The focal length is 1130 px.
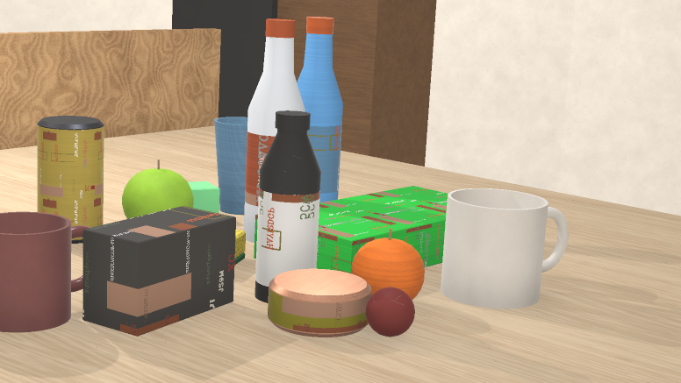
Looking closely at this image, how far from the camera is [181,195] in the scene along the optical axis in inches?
46.11

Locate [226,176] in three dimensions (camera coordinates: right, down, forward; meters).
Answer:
(-0.130, -0.017, 1.295)

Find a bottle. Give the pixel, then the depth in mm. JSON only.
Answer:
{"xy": [287, 202], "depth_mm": 959}

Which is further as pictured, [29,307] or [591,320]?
[591,320]

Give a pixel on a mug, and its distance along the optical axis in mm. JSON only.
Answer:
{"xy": [22, 271], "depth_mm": 864}

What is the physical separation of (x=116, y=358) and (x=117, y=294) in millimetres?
70

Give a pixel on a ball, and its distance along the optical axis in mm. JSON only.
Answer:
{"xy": [390, 312], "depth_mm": 892}

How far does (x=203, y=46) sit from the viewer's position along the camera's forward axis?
189.5 centimetres

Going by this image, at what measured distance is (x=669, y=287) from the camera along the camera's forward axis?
1.103m

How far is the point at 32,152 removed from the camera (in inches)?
63.68

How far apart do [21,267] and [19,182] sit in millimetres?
573

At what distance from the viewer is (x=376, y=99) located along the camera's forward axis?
8.126ft

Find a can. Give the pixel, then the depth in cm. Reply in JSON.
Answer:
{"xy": [71, 169], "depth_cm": 111.9}

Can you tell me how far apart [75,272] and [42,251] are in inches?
6.96

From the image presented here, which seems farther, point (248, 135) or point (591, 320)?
point (248, 135)

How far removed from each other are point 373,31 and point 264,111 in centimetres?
132.6

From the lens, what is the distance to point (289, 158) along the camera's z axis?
3.141ft

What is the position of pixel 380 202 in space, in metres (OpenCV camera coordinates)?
(0.042, 0.011, 1.200)

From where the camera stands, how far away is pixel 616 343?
0.928m

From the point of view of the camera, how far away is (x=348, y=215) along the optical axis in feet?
3.711

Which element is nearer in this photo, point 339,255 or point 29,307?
point 29,307
